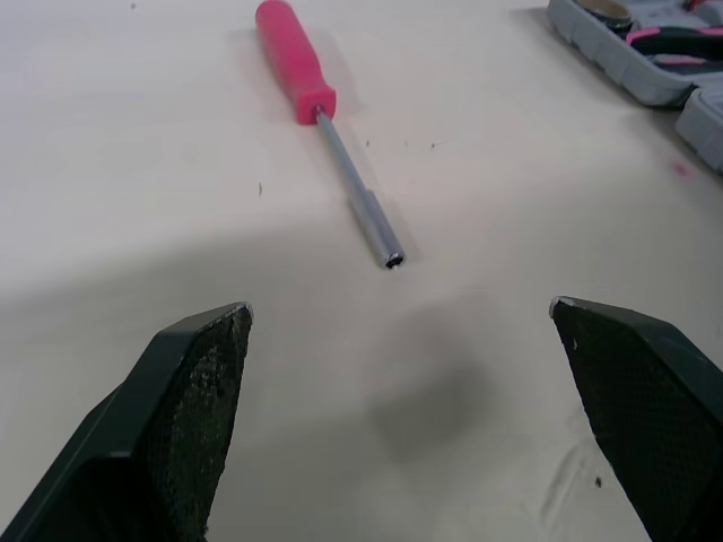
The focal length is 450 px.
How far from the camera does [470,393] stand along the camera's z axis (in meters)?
0.117

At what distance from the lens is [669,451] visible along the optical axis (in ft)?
0.215

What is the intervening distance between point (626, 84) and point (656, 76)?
0.051ft

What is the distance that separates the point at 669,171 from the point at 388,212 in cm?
12.8

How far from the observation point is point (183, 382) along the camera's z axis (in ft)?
0.216

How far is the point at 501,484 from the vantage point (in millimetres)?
106

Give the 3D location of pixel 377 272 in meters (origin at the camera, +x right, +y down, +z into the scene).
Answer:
(0.004, 0.000, 0.136)

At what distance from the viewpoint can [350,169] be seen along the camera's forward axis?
157 mm

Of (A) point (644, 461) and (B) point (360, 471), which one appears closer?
(A) point (644, 461)

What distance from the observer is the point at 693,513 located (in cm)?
6.1

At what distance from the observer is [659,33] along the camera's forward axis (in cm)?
22.6

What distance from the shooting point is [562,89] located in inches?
8.61

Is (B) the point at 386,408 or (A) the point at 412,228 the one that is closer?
(B) the point at 386,408

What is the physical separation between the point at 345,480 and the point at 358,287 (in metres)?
0.053

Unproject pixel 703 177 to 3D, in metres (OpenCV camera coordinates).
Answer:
(0.143, -0.040, 0.187)

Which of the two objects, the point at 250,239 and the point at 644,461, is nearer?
the point at 644,461

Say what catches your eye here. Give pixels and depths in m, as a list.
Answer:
- screwdriver [296, 68]: 0.178 m

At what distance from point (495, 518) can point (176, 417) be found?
0.077 metres
